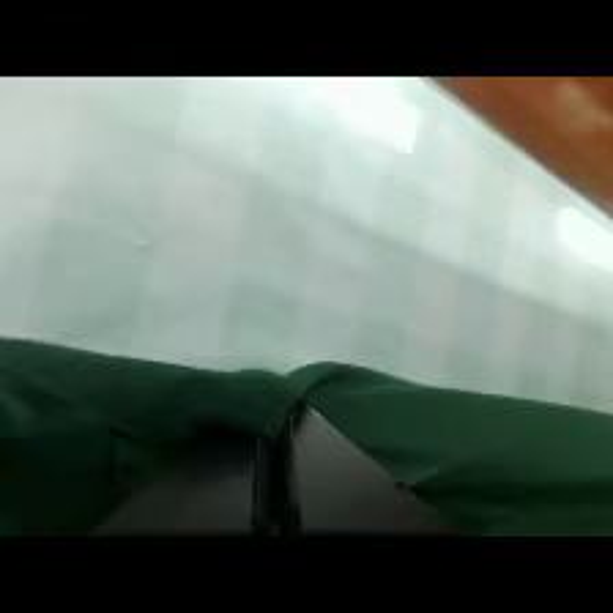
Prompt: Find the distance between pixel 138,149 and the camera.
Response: roughly 9.5 in

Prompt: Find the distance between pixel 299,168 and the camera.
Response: roughly 11.6 in

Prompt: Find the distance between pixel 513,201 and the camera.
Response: roughly 16.0 in

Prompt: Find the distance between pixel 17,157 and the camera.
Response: roughly 8.4 in

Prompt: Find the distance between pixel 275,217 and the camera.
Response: roughly 11.2 in

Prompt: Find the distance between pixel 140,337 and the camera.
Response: roughly 9.6 in

